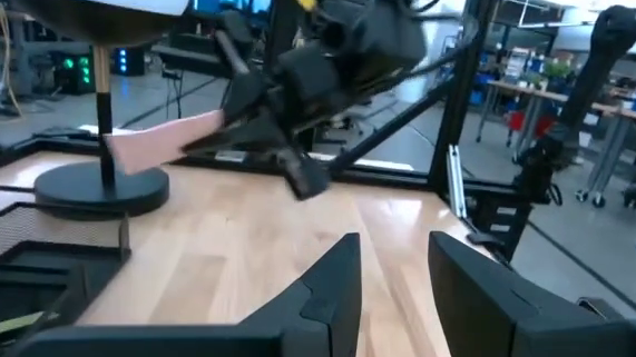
> how far in front of the tool tip is the organizer located at <62, 256>, along the approach
Roughly is fine.
About 22 cm.
> What left/right and up/down correction puts the organizer located at <62, 256> dead ahead of the jaws? Roughly is fine.
32 cm to the left / 14 cm down.
